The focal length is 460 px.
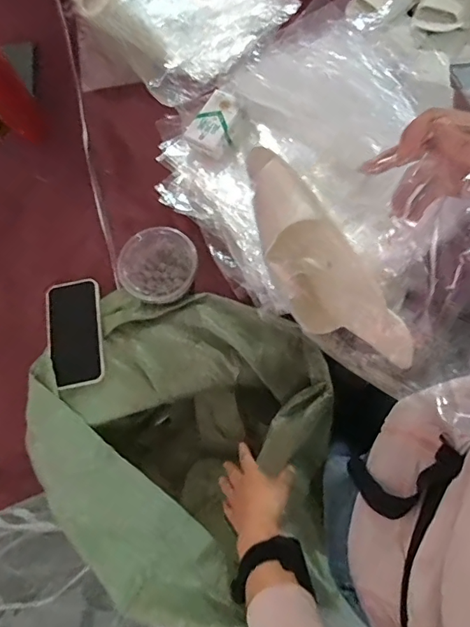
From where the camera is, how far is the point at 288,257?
0.487 metres

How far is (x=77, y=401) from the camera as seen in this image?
0.700m

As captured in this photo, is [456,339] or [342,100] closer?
[456,339]

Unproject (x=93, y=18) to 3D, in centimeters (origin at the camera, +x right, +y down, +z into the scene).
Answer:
(-26.7, -55.5, 79.1)

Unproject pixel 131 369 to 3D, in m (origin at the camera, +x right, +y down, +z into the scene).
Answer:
(-0.154, 0.076, 0.715)

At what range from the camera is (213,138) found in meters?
0.721

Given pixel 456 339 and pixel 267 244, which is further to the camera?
pixel 267 244

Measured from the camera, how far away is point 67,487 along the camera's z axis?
27.37 inches

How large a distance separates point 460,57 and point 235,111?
0.455 m

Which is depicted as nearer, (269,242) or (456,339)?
(456,339)

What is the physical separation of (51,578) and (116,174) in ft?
3.337

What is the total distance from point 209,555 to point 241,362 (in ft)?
0.902

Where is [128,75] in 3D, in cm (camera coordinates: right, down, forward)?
(-19.8, -44.6, 79.9)

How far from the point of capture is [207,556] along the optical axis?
720mm

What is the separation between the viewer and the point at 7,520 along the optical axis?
126.4 cm

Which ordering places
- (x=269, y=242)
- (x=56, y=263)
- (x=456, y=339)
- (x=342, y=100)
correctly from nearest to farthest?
(x=456, y=339) → (x=269, y=242) → (x=342, y=100) → (x=56, y=263)

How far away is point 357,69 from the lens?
0.686 metres

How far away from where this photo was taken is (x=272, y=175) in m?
0.454

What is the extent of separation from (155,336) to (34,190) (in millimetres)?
335

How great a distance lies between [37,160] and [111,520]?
586mm

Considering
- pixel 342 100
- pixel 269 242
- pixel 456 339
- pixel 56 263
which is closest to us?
pixel 456 339

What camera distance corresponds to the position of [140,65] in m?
0.799

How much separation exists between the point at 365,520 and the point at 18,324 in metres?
0.565
